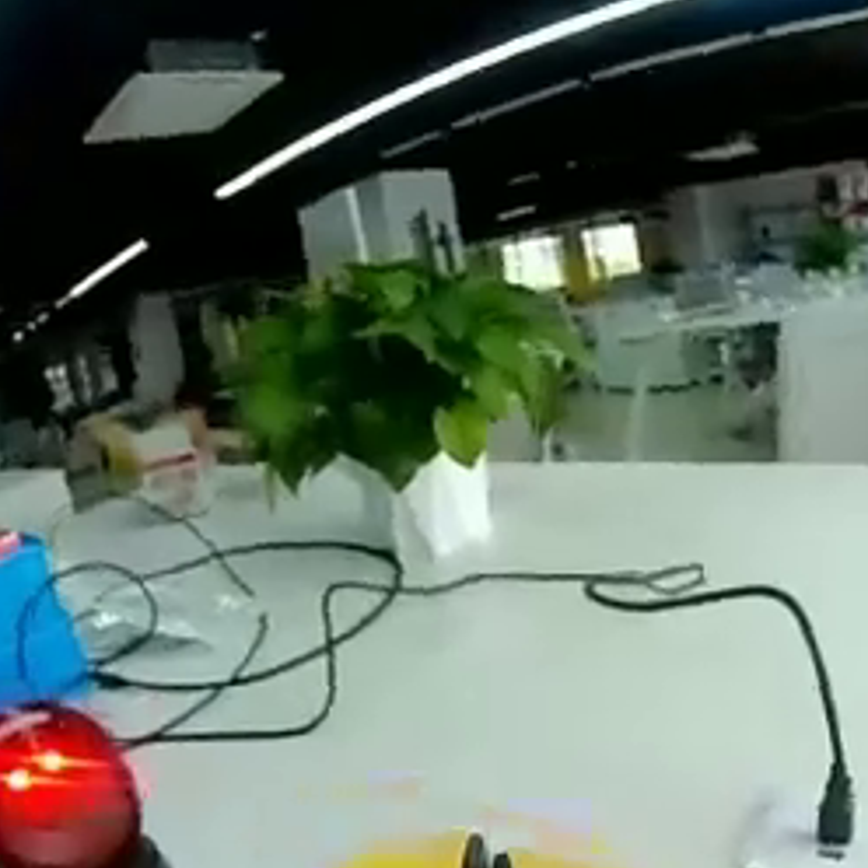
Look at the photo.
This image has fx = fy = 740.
For the plant versus the scanner, the bigger one in real life is the plant.
To be horizontally centred in the photo, the scanner would need to move right.
From the camera's view, relative to the plant, the scanner is on the left.
The way the plant must go, vertically in the frame, to land at the scanner is down.
the depth move for the plant to reach the scanner, relative to the camera, is closer
